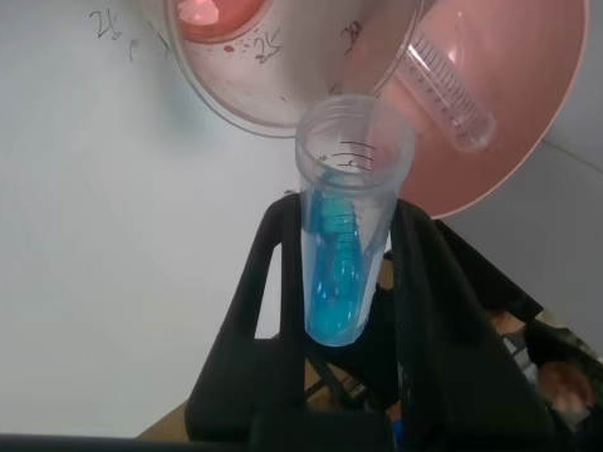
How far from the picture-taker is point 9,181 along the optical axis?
0.669 ft

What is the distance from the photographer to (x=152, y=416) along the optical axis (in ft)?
1.263

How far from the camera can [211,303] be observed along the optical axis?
1.069ft

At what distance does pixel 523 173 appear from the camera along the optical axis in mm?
473

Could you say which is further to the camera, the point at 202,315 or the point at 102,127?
the point at 202,315

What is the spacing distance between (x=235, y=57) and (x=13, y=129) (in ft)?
0.367

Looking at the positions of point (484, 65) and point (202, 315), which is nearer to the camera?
point (484, 65)

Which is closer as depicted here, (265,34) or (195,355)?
(265,34)

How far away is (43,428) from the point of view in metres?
0.326

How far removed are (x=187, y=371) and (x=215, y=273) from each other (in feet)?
0.387

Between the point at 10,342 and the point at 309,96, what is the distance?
0.245 m

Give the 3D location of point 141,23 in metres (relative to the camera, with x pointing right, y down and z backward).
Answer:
(-0.073, -0.093, -0.189)

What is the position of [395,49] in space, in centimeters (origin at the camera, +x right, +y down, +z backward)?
(4.1, -7.7, -17.6)

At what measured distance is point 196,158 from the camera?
0.243 meters

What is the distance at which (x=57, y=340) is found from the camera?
27.8 cm

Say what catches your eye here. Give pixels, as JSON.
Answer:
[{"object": "empty clear tube", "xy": [451, 94]}]

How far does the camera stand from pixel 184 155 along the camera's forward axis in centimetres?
23.8

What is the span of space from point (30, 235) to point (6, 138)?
58 millimetres
